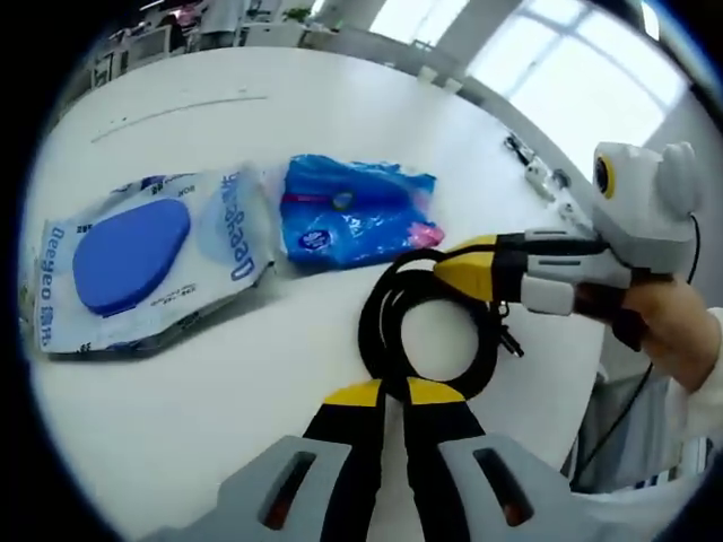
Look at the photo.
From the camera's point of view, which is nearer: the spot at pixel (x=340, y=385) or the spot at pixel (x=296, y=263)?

The spot at pixel (x=340, y=385).

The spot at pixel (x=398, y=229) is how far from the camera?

Approximately 18.1 centimeters.

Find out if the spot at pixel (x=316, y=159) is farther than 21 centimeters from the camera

No.

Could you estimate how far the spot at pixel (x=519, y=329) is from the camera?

Approximately 20.3 centimeters.

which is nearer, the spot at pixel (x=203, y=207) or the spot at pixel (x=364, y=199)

The spot at pixel (x=203, y=207).

